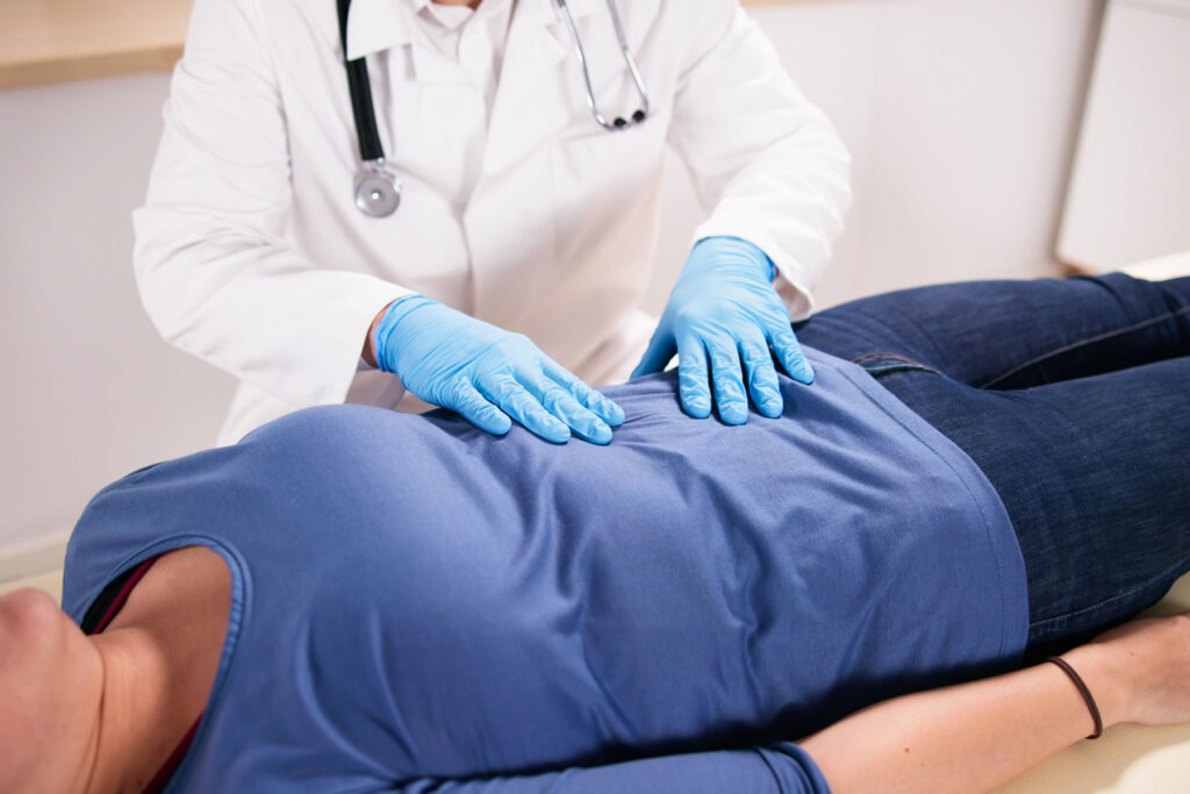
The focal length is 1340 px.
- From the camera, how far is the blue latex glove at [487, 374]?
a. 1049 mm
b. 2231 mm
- a. 1049 mm
